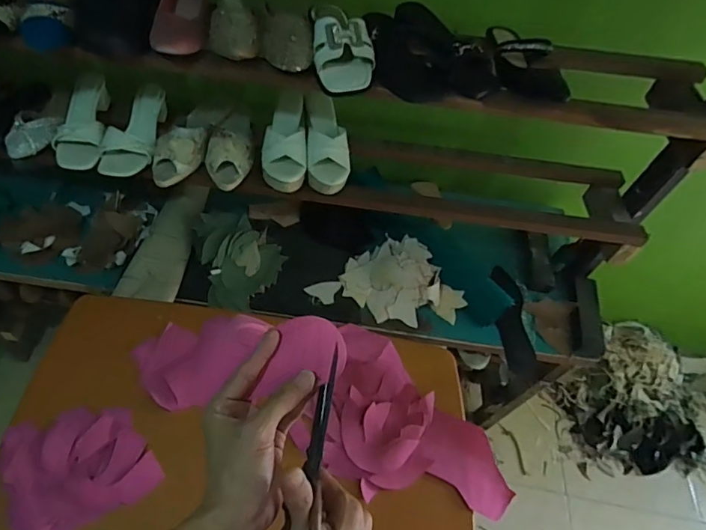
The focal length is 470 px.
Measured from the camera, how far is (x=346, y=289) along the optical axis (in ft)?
3.45

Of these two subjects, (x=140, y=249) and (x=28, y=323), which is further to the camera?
(x=28, y=323)

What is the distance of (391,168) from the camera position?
1295mm

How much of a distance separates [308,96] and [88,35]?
0.40 m

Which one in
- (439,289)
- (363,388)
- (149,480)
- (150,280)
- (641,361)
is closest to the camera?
(149,480)

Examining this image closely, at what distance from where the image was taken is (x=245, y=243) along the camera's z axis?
3.325ft

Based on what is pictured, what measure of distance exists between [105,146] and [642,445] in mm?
1693

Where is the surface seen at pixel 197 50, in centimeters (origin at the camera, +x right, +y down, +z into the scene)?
(-23.0, -31.1, 67.2)

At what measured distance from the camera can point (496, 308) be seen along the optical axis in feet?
3.47

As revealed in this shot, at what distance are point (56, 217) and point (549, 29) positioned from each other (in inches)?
43.45

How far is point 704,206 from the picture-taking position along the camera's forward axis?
1565 millimetres

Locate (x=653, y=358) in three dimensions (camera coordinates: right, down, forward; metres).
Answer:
(0.945, 0.305, 1.685)

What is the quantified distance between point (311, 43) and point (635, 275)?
1.48 m

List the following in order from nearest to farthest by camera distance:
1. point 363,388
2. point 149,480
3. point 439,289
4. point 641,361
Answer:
point 149,480, point 363,388, point 439,289, point 641,361

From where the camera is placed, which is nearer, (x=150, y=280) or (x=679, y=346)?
(x=150, y=280)

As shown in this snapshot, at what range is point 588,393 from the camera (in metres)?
1.64

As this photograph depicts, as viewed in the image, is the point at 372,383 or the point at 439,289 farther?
the point at 439,289

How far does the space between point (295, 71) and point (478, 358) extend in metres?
0.85

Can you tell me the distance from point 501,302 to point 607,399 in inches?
32.20

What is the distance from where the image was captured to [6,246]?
0.92 metres

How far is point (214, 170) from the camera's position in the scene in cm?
83.2

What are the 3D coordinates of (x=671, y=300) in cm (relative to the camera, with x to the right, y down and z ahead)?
(102.0, 12.1, 173.1)

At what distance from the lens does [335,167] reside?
0.88 metres
